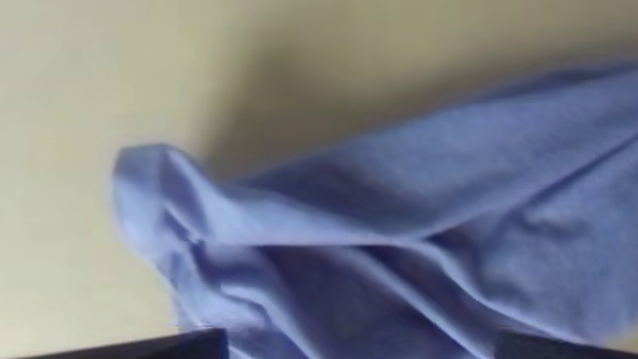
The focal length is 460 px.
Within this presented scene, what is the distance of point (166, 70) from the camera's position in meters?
0.25

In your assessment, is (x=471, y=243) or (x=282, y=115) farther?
(x=282, y=115)

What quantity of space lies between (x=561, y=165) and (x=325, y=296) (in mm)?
126

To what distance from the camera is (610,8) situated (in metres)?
0.25

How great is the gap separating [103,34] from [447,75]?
0.686 ft

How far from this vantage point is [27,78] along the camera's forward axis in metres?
0.26

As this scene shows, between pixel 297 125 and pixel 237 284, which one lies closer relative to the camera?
pixel 237 284

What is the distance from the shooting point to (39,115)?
0.25 m

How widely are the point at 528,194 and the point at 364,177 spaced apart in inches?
3.04

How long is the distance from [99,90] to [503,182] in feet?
0.74

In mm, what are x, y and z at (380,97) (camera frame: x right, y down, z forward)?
(31, -43, 237)

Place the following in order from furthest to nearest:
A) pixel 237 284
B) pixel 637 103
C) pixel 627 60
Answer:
1. pixel 627 60
2. pixel 637 103
3. pixel 237 284

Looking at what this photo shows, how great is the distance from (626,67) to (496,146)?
0.368 ft

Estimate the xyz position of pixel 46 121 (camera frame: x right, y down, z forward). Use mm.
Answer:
(-167, -39, 246)

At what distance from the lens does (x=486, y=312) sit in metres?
0.18

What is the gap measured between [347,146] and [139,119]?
4.60 inches

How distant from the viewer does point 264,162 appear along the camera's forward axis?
230 millimetres

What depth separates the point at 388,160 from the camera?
0.21 m

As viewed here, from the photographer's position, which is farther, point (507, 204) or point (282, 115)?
point (282, 115)

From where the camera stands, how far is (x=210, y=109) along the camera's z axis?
0.24 meters

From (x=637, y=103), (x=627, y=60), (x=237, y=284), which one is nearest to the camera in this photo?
(x=237, y=284)

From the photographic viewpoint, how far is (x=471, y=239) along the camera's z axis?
0.636ft

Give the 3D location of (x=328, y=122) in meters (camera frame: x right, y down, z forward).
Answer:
(0.005, -0.029, 0.234)
